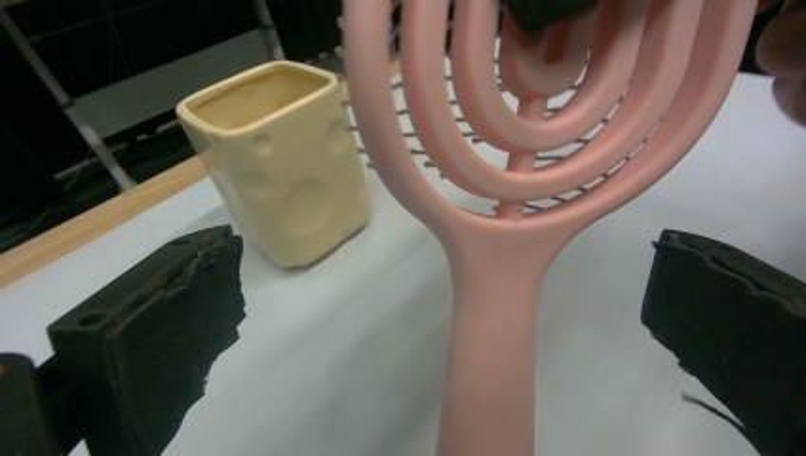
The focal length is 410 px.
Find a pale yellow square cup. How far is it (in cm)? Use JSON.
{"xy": [278, 160], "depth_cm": 22.9}
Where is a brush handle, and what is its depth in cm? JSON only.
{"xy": [495, 314], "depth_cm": 10.3}
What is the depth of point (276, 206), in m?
0.243
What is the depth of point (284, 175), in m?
0.236
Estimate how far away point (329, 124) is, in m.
0.244
